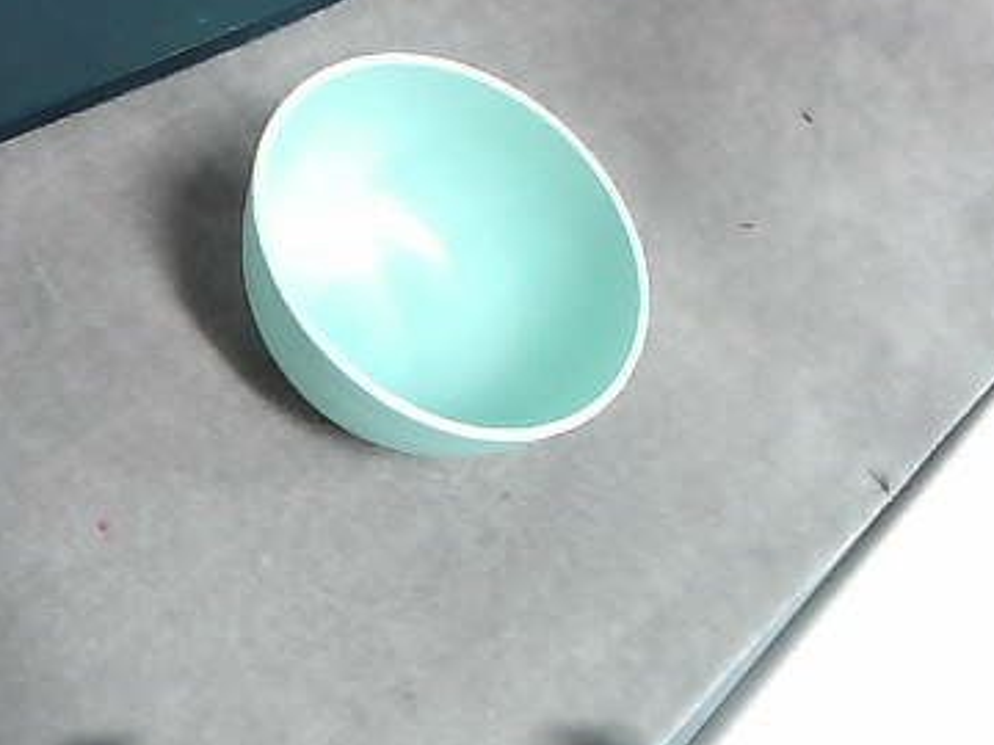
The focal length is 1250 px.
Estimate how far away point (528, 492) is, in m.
0.39
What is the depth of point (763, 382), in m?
0.45
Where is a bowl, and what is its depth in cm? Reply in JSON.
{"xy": [443, 252], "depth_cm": 40.4}
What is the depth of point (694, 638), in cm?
39.0
